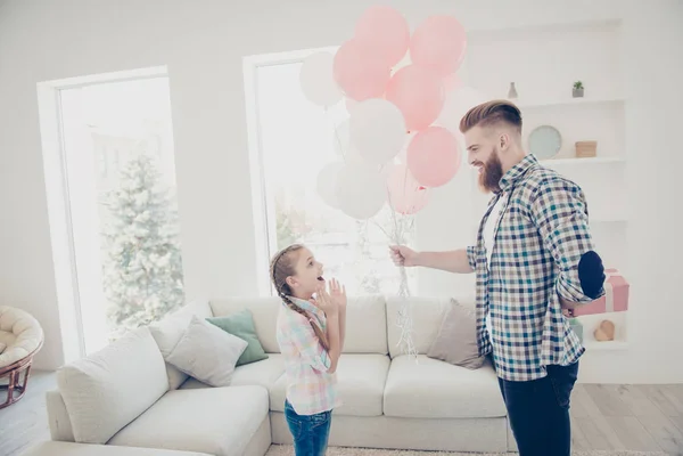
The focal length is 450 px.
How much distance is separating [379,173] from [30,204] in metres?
3.44

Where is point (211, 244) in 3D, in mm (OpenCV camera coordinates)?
(-1038, 131, 3621)

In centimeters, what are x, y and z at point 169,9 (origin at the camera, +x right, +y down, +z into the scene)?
(-133, -168, 351)

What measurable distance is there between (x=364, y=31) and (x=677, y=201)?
8.32 ft

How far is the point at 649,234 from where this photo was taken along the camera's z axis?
3.12m

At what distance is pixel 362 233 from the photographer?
360 cm

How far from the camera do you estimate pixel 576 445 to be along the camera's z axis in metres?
2.44

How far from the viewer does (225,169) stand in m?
3.56

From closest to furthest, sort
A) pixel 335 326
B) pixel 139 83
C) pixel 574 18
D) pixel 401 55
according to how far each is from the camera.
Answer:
pixel 335 326 → pixel 401 55 → pixel 574 18 → pixel 139 83

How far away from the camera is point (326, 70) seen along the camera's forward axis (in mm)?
2162

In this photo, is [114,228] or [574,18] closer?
[574,18]

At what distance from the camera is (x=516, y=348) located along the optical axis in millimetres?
1410

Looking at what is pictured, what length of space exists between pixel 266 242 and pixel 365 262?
0.85 meters

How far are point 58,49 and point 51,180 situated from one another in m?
1.09

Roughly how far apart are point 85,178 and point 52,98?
0.72 metres

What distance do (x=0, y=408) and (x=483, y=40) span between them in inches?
170

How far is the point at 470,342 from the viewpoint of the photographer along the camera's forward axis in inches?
105

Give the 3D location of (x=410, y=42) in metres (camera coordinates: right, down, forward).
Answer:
(0.31, -0.82, 2.02)

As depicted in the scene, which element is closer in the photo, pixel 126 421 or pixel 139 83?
pixel 126 421

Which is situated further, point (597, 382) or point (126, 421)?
point (597, 382)

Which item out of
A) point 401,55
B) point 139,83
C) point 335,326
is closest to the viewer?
point 335,326

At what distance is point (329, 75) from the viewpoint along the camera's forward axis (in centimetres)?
216

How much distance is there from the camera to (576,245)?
4.05ft
